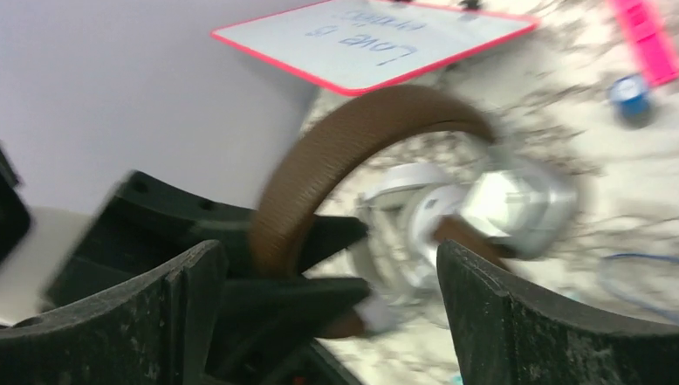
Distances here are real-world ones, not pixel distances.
The distance of the spot at pixel 278,244 from the spot at pixel 449,108 is about 3.9 inches.
The distance of the spot at pixel 264,230 from the spot at pixel 30,92 is about 24.0 inches.
The distance of the spot at pixel 120,139 from the spot at pixel 111,6 is about 8.2 inches.
Of the spot at pixel 120,139 and the spot at pixel 278,244, the one with the larger depth is the spot at pixel 120,139.
By my estimate, the spot at pixel 449,108 is 6.8 inches from the camera.
Of the pair the spot at pixel 200,50 and the spot at pixel 264,230, the one farther out is the spot at pixel 200,50.
The estimated depth of the spot at pixel 111,6 from the camera is 23.3 inches.
